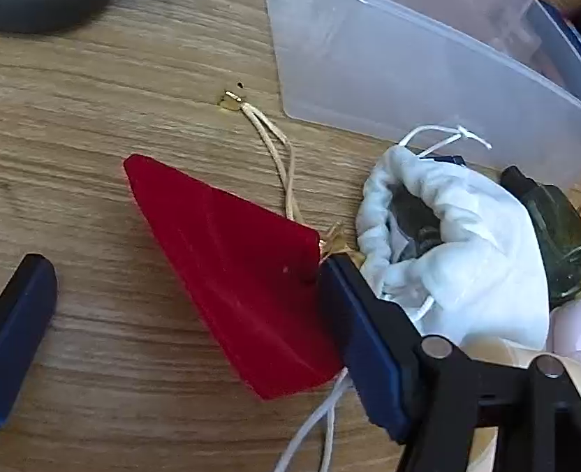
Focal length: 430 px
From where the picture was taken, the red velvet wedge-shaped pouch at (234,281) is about 11 cm away.
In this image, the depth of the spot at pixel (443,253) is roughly 13 cm.
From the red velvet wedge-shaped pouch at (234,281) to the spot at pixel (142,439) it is 6 cm.
